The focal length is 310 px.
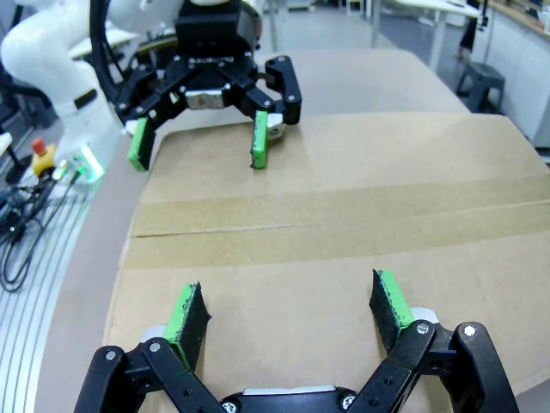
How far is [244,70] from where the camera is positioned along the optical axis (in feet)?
0.772

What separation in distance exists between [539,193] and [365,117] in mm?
165

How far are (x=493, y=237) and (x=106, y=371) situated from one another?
0.210 meters

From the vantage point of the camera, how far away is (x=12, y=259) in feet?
1.637

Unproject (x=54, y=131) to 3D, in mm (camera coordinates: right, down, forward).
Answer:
(-2041, -759, 2313)

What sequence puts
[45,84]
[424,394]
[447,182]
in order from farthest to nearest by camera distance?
[45,84] > [447,182] > [424,394]

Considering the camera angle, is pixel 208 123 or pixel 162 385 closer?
pixel 162 385

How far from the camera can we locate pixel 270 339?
138 mm

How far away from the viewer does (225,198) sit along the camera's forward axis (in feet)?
0.678

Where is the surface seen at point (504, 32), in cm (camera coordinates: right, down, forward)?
(153.9, -121.6, 143.2)

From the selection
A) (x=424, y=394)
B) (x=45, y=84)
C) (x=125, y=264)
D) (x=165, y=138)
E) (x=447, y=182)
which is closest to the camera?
(x=424, y=394)

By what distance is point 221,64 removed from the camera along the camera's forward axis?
0.238m

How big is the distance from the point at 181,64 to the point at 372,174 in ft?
0.592

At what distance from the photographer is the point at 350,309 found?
5.73 inches

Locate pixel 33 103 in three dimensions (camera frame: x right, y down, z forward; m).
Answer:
(-2.420, -1.094, 2.312)

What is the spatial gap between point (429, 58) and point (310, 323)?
3.167 metres

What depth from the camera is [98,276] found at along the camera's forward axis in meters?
0.302

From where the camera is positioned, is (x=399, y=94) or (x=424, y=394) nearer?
(x=424, y=394)

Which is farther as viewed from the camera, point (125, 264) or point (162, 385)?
point (125, 264)

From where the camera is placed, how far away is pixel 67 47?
16.73 inches

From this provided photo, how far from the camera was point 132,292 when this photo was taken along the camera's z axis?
160 millimetres

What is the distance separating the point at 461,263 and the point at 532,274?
0.173 ft

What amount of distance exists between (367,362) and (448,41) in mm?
4189
